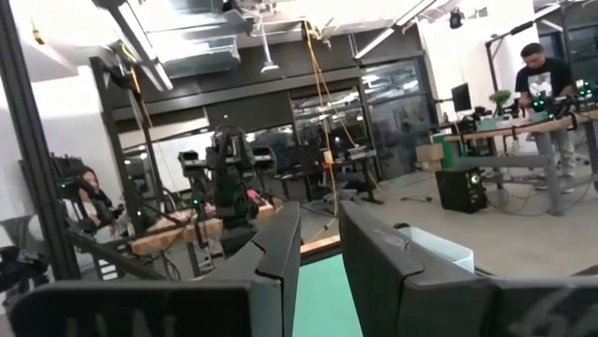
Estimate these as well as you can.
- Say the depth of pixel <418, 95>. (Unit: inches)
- Approximately 179 inches.
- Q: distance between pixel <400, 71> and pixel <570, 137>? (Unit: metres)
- Approximately 2.30 metres.
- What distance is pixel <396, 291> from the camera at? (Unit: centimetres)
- Approximately 6 centimetres.
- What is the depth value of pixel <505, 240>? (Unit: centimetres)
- Approximately 205 centimetres.
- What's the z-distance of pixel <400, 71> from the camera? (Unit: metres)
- Approximately 4.52 metres.
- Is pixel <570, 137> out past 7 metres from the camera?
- No.
